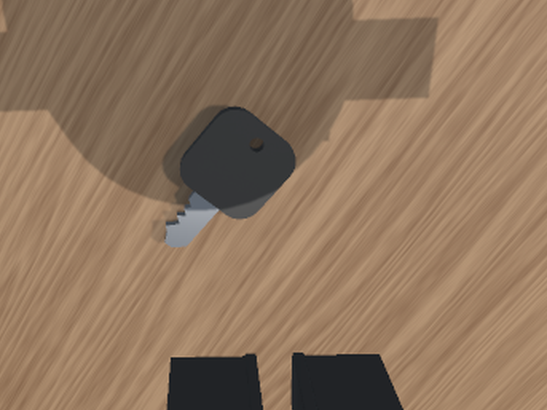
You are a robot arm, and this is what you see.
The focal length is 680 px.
**Is pixel x=55, y=32 nearer to the point the photo was taken from than pixel x=133, y=380? Return a boolean.**
True

**Which is closer: pixel x=192, y=13, pixel x=394, y=294?**
Pixel x=192, y=13.

**Is the distance from the camera to pixel x=519, y=305 smaller than the distance from the camera to pixel x=83, y=211? Return a boolean.**
False

**If I'm looking through this camera, how far away is the key seen at x=230, y=173? I need it in metres.**
~0.187 meters.

**How far does the camera sit from pixel x=101, y=169? I need it in metres.**
~0.186 meters.

